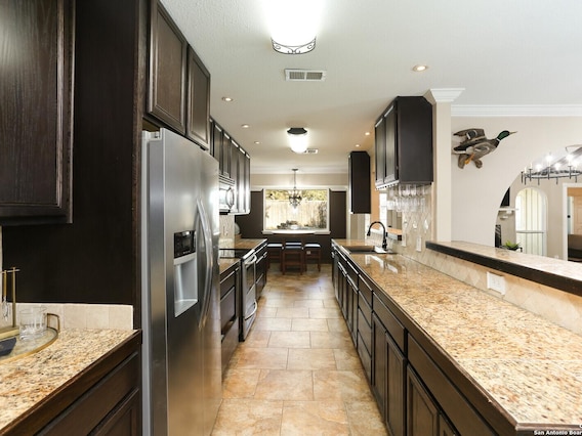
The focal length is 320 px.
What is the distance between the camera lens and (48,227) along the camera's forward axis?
1429 mm

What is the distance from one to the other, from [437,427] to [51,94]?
6.43 ft

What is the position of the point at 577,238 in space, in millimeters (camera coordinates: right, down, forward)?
(7997, 585, 8871)

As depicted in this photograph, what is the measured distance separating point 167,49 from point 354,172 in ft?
14.8

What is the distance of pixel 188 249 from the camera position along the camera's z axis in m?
1.61

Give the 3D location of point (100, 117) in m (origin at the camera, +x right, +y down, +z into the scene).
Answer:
(-0.83, -0.44, 1.41)

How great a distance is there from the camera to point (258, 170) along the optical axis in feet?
27.7

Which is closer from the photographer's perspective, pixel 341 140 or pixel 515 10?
pixel 515 10

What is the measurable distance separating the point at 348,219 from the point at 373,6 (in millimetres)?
6637

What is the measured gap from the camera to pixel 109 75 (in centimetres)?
141

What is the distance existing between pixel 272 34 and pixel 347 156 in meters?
4.69

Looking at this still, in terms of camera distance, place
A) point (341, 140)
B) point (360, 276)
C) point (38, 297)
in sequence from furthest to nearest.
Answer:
point (341, 140) > point (360, 276) > point (38, 297)

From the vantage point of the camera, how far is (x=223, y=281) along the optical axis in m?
2.70

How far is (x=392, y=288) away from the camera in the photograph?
2.08m

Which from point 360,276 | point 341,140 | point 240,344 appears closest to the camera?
point 360,276

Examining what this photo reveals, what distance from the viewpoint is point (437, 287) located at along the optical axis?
6.95 feet

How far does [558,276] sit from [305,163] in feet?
20.7

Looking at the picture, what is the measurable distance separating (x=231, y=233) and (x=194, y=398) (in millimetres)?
4392

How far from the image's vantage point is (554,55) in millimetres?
2133

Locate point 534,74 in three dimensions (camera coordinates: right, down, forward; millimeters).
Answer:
(1851, -1095, 2421)

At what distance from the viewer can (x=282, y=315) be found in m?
4.42

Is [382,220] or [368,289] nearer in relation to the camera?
[368,289]

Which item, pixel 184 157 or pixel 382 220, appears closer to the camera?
pixel 184 157
